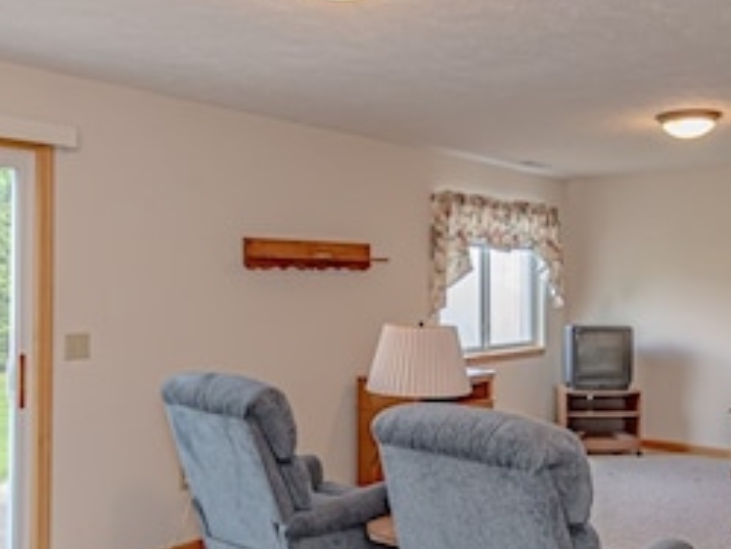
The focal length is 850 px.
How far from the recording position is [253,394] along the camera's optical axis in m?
3.29

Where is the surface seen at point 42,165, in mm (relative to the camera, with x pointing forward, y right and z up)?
(3973, -1440, 496)

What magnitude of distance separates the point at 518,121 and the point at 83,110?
237 cm

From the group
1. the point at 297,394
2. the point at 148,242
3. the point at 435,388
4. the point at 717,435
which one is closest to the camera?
the point at 435,388

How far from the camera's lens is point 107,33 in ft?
11.0

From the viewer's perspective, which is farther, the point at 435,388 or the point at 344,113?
the point at 344,113

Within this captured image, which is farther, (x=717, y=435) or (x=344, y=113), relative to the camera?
(x=717, y=435)

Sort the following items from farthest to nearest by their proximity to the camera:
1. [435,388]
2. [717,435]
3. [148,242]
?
[717,435]
[148,242]
[435,388]

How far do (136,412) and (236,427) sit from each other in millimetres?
1171

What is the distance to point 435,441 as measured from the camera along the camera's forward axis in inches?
101

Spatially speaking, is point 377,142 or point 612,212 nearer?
point 377,142

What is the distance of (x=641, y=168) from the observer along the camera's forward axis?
6915 millimetres

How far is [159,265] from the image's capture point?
4.42 metres

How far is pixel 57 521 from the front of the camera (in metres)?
4.01

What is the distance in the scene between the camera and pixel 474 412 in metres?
2.55

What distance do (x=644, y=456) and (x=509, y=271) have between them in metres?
1.88

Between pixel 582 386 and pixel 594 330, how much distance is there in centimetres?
47

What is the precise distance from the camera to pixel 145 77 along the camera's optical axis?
13.3 ft

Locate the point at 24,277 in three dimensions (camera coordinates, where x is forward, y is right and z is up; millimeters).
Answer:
(3953, -1504, -8)

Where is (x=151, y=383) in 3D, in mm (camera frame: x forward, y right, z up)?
(4376, -1051, -538)

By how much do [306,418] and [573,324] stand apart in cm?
320

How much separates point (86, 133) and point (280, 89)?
930 millimetres

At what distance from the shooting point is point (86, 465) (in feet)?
13.5
